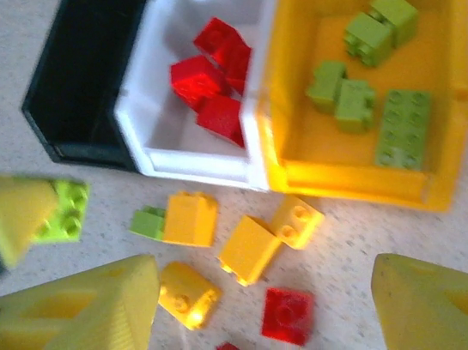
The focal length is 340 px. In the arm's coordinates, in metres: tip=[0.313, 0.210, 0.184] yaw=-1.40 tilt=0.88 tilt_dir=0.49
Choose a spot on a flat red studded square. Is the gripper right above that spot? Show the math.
Flat red studded square: at (284, 314)
Going straight down, the gripper lands at: (347, 272)
Gap right in the image ≈ -0.042 m
Gap up in the image ≈ -0.027 m
Image right, in the arm's axes = (cos(yaw), sin(yaw)) = (cos(-1.40), sin(-1.40)) = (0.170, -0.985)
Image up, in the arm's axes = (-sin(yaw), cos(yaw)) = (0.985, 0.170)
Move = gap right × image right + gap up × image up = -0.042 × (0.170, -0.985) + (-0.027) × (0.985, 0.170) = (-0.034, 0.037) m
Goal = tip + move = (0.313, 0.210) + (-0.034, 0.037) = (0.279, 0.247) m
Length of the move = √((-0.034)² + 0.037²) = 0.050 m
Lined up (within 0.02 m)? 0.050 ≥ 0.02, so no
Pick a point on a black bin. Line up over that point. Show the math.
Black bin: at (87, 85)
Going straight down, the gripper lands at: (347, 272)
Gap right in the image ≈ -0.256 m
Gap up in the image ≈ 0.193 m
Image right, in the arm's axes = (cos(yaw), sin(yaw)) = (cos(-1.40), sin(-1.40)) = (0.170, -0.985)
Image up, in the arm's axes = (-sin(yaw), cos(yaw)) = (0.985, 0.170)
Move = gap right × image right + gap up × image up = -0.256 × (0.170, -0.985) + 0.193 × (0.985, 0.170) = (0.147, 0.285) m
Goal = tip + move = (0.313, 0.210) + (0.147, 0.285) = (0.460, 0.495) m
Length of the move = √(0.147² + 0.285²) = 0.321 m
Lined up already (within 0.02 m)? 0.321 ≥ 0.02, so no
